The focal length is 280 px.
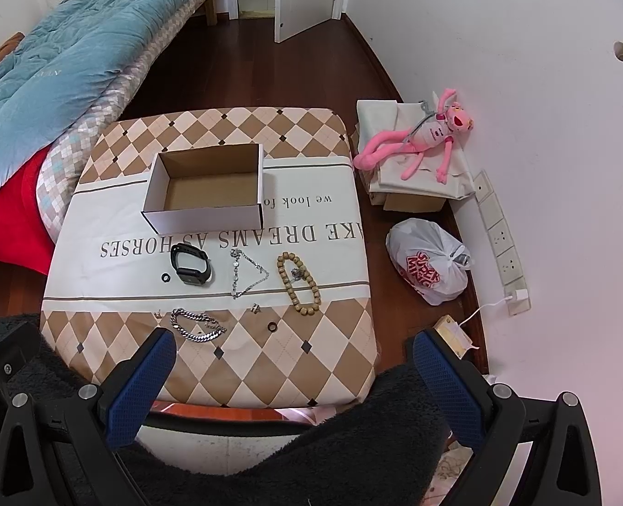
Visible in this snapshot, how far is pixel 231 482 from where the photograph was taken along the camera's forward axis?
0.832 ft

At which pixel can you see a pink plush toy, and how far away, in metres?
[426,134], 0.836 metres

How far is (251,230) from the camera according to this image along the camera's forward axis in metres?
0.44

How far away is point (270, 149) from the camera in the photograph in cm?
50.8

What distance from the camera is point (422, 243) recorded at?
31.97 inches

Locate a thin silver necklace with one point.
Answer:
(247, 272)

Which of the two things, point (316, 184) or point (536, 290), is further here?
point (536, 290)

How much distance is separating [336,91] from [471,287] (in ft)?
3.75

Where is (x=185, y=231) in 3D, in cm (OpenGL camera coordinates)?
(-19.8, 3.4, -41.6)

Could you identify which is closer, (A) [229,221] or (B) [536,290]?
(A) [229,221]

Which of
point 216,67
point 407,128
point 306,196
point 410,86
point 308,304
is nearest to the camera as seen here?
point 308,304

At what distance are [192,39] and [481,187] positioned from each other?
2087 mm

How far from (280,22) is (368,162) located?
1.37m

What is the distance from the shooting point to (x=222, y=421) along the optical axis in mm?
353

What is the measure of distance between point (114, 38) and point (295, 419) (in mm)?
1039

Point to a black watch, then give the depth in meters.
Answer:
[190, 264], 0.402 meters

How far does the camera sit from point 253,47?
1463 mm

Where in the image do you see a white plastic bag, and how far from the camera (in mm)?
(431, 263), 732 mm

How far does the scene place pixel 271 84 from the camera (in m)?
1.29

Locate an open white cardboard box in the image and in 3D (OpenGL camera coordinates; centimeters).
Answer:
[205, 190], at (-18.1, 10.8, -45.5)

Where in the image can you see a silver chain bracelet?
(198, 325)

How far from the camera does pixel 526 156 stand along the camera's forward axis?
552mm

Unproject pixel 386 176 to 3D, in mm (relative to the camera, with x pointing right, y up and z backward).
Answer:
(232, 232, -822)
